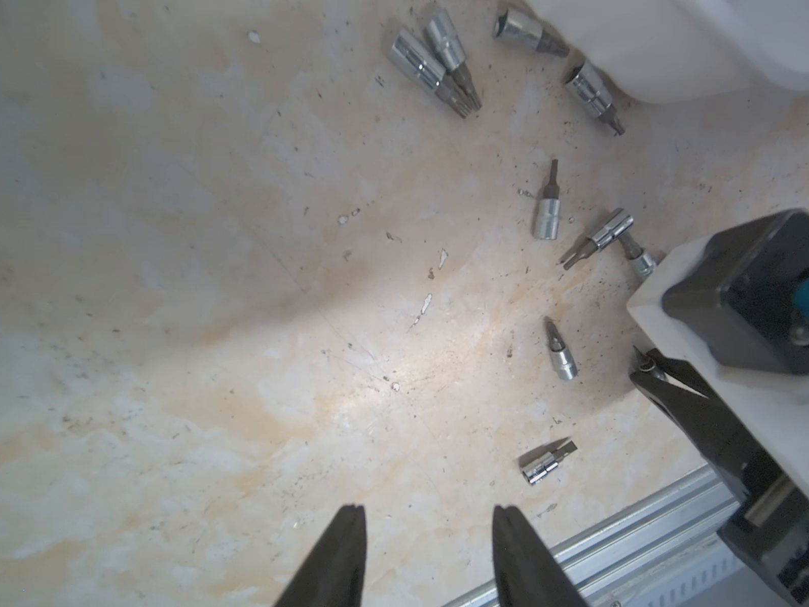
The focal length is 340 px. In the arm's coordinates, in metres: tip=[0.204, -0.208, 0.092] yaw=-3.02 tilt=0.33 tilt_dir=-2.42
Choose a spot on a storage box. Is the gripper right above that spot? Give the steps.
Storage box: at (710, 47)
Going straight down, the gripper lands at: (371, 377)
Gap right in the picture ≈ 0.095 m
Gap up in the picture ≈ 0.118 m
Picture right, in the arm's axes = (cos(yaw), sin(yaw)) = (cos(-3.02), sin(-3.02)) = (-0.993, -0.121)
Picture up, in the arm's axes = (-sin(yaw), cos(yaw)) = (0.121, -0.993)
Move = gap right × picture right + gap up × picture up = 0.095 × (-0.993, -0.121) + 0.118 × (0.121, -0.993) = (-0.080, -0.129) m
New position = tip + move = (0.204, -0.208) + (-0.080, -0.129) = (0.124, -0.337) m
Distance to move = √((-0.080)² + (-0.129)²) = 0.152 m
Lined up (within 0.02 m)? 0.152 ≥ 0.02, so no
